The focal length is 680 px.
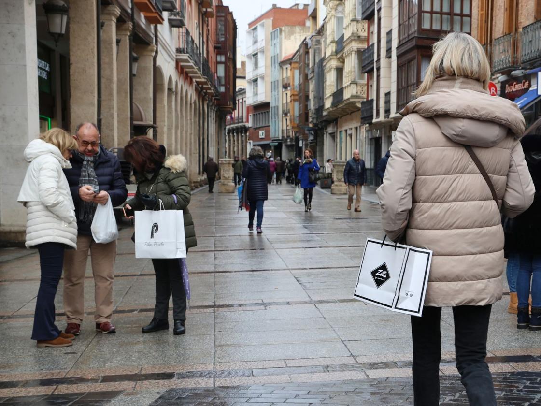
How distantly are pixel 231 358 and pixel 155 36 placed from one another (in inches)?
833

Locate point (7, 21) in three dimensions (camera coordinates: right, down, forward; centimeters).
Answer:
(-443, -305, 1141)

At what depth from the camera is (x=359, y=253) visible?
10759mm

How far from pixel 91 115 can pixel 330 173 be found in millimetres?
25317

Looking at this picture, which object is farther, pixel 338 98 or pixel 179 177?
pixel 338 98

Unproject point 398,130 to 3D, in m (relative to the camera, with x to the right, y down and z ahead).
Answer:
(0.62, -0.35, 3.31)

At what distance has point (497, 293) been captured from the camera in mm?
3261

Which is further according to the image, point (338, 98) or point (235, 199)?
point (338, 98)

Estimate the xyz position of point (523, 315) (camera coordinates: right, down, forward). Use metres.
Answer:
(2.23, 0.99, 5.98)

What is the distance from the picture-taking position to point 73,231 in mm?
5673

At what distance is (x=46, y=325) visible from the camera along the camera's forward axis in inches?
219

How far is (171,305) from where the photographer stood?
701cm

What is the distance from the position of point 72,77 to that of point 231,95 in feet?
171

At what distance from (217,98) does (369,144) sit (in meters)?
19.8

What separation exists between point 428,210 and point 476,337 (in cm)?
64

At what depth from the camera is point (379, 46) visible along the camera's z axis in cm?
3838

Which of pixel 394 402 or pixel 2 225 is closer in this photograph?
pixel 394 402

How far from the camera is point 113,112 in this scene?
57.5ft

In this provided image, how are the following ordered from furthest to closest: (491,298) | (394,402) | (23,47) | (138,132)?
(138,132), (23,47), (394,402), (491,298)

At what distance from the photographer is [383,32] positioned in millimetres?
37635

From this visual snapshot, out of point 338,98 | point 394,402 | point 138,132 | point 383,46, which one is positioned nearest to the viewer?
point 394,402

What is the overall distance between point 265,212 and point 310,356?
14525 millimetres

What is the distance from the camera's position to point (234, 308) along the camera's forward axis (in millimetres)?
6892
